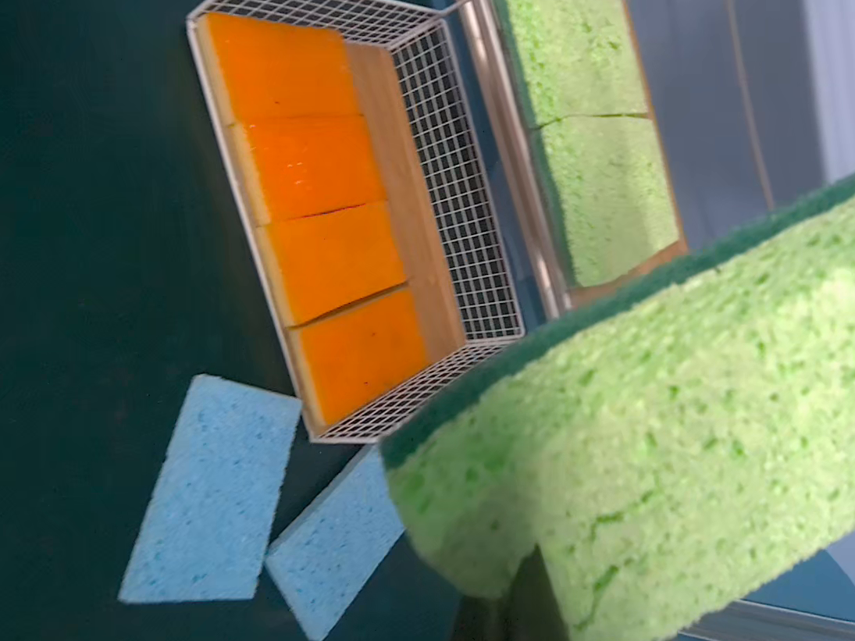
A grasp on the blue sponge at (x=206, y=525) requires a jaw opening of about 7.6cm.
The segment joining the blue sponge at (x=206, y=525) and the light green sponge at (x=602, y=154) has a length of 31.4cm.
